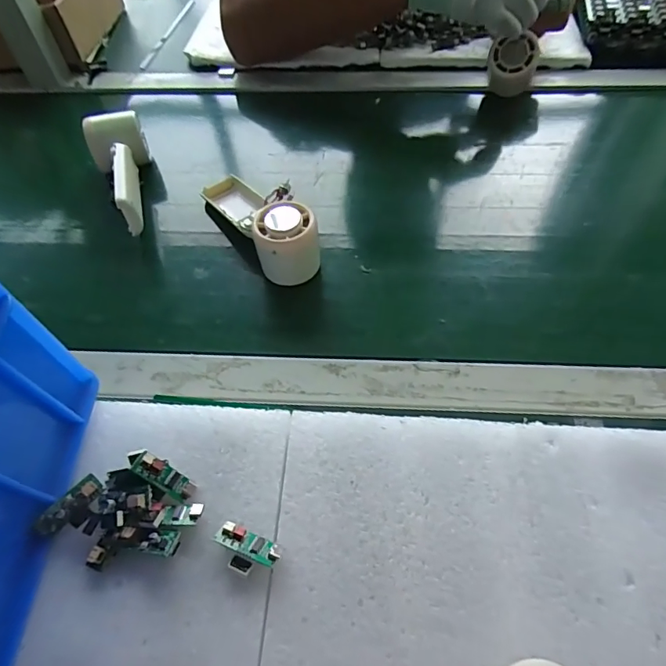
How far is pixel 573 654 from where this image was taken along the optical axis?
0.24 metres

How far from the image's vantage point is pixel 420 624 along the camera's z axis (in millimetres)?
247

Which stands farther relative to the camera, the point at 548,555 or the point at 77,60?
the point at 77,60

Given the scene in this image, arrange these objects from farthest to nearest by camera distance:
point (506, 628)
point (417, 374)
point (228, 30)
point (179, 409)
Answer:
point (228, 30) → point (417, 374) → point (179, 409) → point (506, 628)

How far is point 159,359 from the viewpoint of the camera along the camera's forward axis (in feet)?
1.25

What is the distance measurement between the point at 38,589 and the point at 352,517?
0.18 metres

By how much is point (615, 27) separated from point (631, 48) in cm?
3.6

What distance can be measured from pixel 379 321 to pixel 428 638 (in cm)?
24.0

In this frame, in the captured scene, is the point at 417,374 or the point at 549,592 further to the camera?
the point at 417,374

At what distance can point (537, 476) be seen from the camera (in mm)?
287

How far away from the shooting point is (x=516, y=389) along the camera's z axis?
353 mm

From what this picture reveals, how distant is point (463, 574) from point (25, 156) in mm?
1099

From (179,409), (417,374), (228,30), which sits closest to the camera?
(179,409)

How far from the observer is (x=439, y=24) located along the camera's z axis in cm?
61.6

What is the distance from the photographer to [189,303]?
1.386ft

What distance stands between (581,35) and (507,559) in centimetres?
68.2

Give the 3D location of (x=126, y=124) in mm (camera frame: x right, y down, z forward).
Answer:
(-216, -219, 486)

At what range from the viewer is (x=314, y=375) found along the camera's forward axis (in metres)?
0.36

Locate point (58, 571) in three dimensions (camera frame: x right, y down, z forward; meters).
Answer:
(-0.157, 0.137, 0.265)

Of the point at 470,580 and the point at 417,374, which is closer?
the point at 470,580

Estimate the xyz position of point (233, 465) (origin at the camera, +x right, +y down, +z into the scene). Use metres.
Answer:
(-0.063, 0.084, 0.296)

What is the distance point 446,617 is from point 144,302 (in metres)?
0.35

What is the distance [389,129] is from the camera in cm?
104.6
